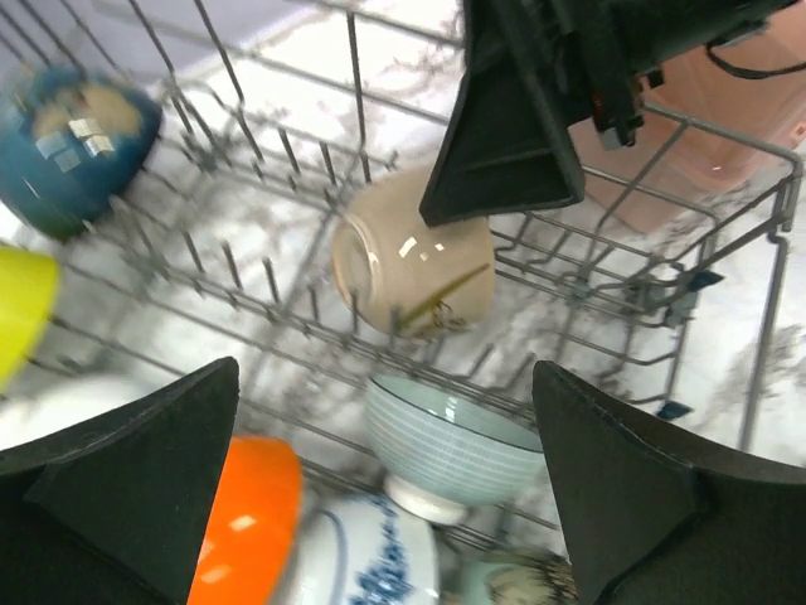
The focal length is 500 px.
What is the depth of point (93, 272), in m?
0.406
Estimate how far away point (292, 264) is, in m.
0.412
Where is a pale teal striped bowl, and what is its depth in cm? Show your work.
Position in the image: (441, 441)
Edges: (366, 421), (518, 494)
Span in the image = √((518 − 366)² + (494 − 421)²) = 169 px
Actual span ≈ 8.7 cm
Depth = focal length × actual span ÷ span in the image = 500 × 8.7 ÷ 169 = 25.7 cm
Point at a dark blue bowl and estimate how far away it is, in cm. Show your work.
Position in the image: (76, 145)
Edges: (19, 216), (104, 74)
Span in the image = √((104 − 19)² + (216 − 74)²) = 165 px
Actual span ≈ 10.5 cm
Depth = focal length × actual span ÷ span in the image = 500 × 10.5 ÷ 165 = 31.8 cm
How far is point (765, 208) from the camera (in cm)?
43.3
